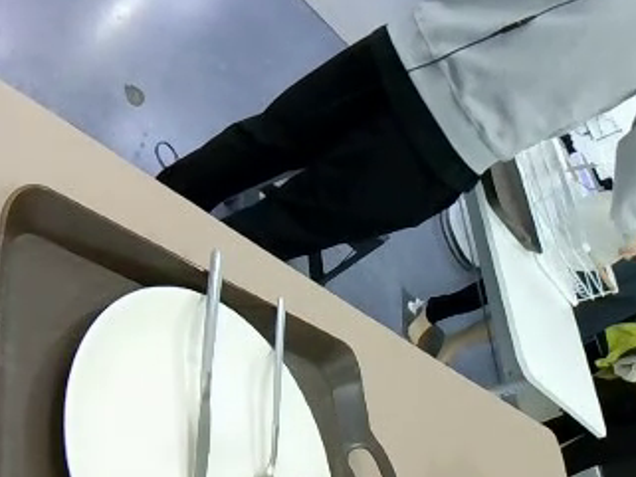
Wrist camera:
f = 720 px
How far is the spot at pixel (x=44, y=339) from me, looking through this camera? Looking through the camera, the spot at pixel (x=44, y=339) is about 42.4 cm away.
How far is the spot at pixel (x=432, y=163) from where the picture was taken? From where the picture was taken, the spot at pixel (x=432, y=163) is about 118.7 cm away.
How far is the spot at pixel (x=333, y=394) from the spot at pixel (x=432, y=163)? distance from the spot at pixel (x=333, y=394) to the spot at pixel (x=432, y=163) is roughly 61.8 cm
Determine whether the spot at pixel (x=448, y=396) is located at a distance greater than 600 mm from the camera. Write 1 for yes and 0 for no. 1
